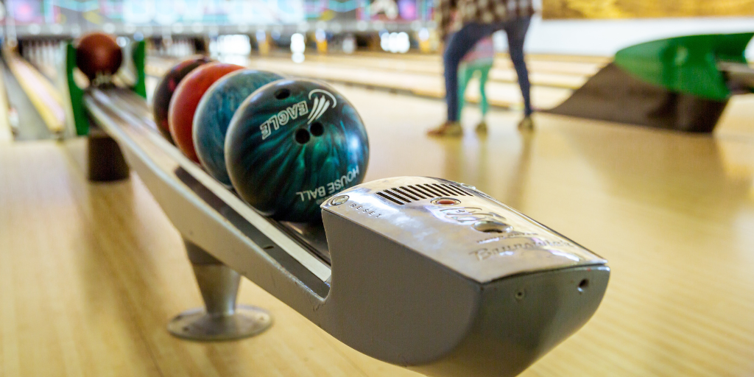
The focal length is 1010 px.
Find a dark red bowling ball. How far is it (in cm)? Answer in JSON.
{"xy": [191, 101], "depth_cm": 206.6}
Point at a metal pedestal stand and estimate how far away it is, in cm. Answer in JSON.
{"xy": [217, 305], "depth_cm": 193.3}
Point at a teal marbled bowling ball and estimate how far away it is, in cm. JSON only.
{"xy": [294, 149], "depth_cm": 169.3}
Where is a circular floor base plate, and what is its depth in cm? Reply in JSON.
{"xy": [220, 324], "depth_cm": 191.9}
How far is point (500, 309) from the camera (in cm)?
124.8
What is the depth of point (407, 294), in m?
1.314
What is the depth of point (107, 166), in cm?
319.2
